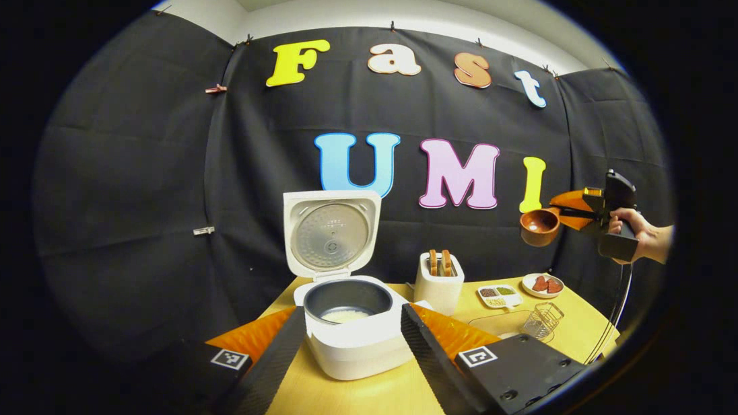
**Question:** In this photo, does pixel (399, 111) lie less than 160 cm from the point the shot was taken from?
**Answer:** Yes.

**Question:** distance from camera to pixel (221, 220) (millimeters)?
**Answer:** 800 mm.

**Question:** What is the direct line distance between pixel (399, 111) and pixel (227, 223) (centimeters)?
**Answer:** 92.4 cm.

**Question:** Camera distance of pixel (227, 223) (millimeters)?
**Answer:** 811 mm.

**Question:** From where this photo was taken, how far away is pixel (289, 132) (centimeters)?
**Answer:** 80.7 cm.

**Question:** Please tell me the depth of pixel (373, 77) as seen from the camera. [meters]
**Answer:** 0.766 m.

